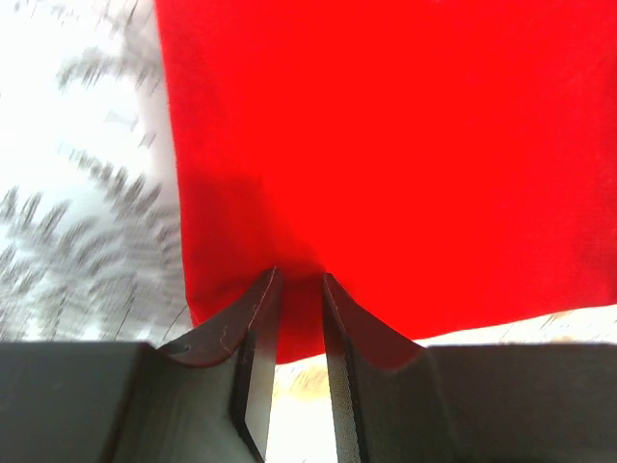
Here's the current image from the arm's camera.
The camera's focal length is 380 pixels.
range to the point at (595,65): 14.3 cm
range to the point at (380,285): 16.6 cm
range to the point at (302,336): 16.7 cm
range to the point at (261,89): 12.1 cm
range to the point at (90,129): 11.7 cm
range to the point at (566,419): 3.0 cm
